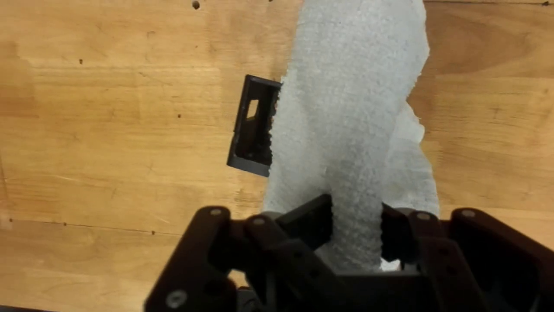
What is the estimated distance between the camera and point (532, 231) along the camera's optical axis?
38.5 cm

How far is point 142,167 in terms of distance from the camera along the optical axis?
16.88 inches

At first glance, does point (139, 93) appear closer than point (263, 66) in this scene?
No

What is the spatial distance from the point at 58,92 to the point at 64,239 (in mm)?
213

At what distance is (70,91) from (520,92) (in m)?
0.550

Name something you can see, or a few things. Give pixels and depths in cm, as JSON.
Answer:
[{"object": "white towel", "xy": [355, 86], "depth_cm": 13.8}]

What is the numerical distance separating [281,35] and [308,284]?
1.116 ft

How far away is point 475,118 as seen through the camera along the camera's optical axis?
0.367m

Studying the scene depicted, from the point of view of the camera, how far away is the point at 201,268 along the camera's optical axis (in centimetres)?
9.3

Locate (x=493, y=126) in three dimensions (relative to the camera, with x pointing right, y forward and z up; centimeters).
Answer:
(24.8, 36.7, 3.6)

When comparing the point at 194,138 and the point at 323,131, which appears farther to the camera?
the point at 194,138

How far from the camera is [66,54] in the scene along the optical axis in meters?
0.409

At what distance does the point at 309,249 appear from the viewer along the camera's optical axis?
0.320 ft

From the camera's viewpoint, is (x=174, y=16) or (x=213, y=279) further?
(x=174, y=16)

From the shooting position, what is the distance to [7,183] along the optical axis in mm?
459

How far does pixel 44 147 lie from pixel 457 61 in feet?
1.772

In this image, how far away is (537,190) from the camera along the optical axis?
0.375m

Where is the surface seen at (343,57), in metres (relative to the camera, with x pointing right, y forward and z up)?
(0.029, 0.139, 0.044)
